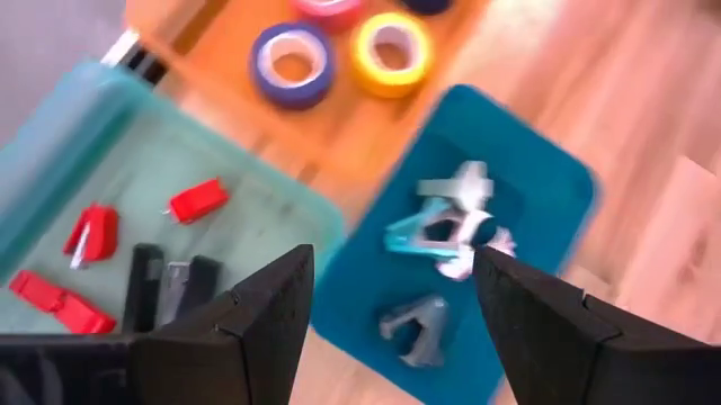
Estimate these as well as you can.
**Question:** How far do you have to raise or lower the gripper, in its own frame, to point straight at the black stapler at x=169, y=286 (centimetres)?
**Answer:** down: 7.7

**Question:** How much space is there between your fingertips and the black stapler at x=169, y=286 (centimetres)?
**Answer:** 19.3

